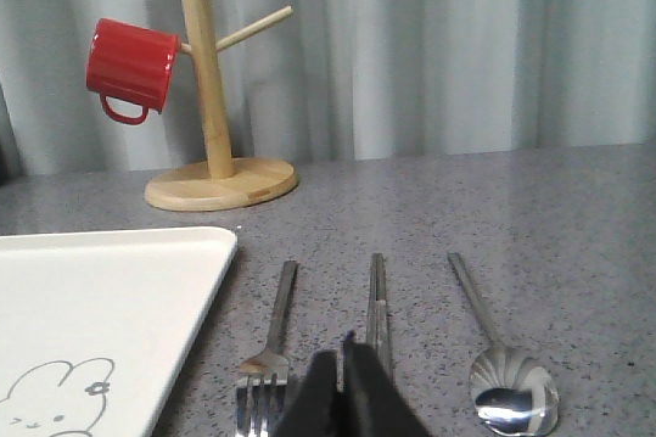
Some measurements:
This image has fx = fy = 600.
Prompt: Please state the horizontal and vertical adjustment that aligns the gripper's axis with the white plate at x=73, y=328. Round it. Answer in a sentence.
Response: Move 16 cm to the left and 11 cm down.

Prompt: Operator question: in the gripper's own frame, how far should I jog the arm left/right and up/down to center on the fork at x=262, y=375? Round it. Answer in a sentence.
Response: The alignment correction needed for the fork at x=262, y=375 in the gripper's frame is 4 cm to the left and 9 cm down.

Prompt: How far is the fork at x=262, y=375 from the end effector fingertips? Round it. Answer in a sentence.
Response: It's 16 cm.

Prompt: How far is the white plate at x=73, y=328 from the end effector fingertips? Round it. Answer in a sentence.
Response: It's 28 cm.

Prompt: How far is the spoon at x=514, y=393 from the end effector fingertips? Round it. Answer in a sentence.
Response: It's 17 cm.

